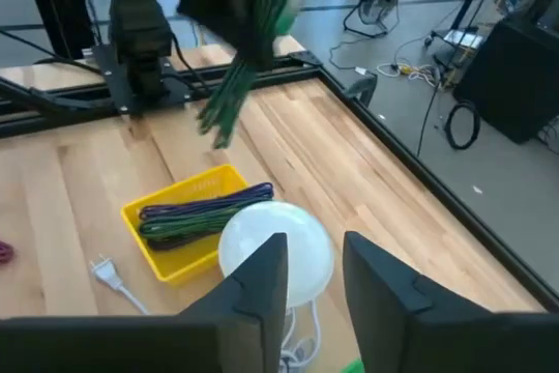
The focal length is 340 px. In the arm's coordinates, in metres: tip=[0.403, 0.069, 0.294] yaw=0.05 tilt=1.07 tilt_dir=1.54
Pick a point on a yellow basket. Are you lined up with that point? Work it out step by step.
Yellow basket: pixel (177, 264)
Spot straight below the gripper: below the picture
Offset right in the picture ≈ -0.103 m
Offset up in the picture ≈ 0.138 m
Picture right, in the arm's axes = (cos(yaw), sin(yaw)) = (cos(0.05), sin(0.05)) = (0.999, 0.050)
Picture up, in the arm's axes = (-sin(yaw), cos(yaw)) = (-0.050, 0.999)
Move = offset right * picture right + offset up * picture up = -0.103 * (0.999, 0.050) + 0.138 * (-0.050, 0.999) = (-0.110, 0.133) m
Target = tip + move = (0.403, 0.069) + (-0.110, 0.133) = (0.293, 0.202) m
Length of the move = sqrt((-0.110)^2 + 0.133^2) = 0.173 m
Lined up (within 0.02 m)? 0.173 >= 0.02, so no
